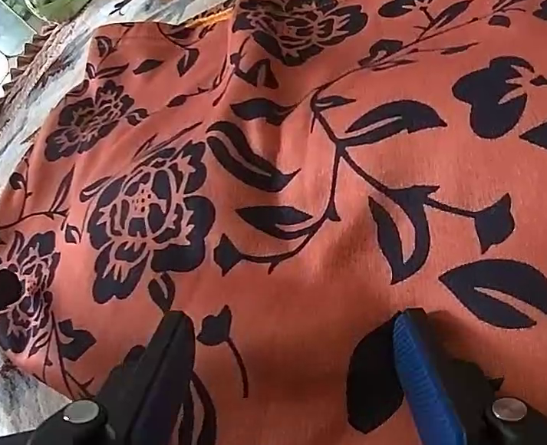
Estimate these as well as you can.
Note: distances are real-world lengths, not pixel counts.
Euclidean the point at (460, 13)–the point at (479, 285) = 6 inches.
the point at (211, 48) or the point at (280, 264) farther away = The point at (211, 48).
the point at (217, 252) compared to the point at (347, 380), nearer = The point at (347, 380).
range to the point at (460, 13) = 7 inches.
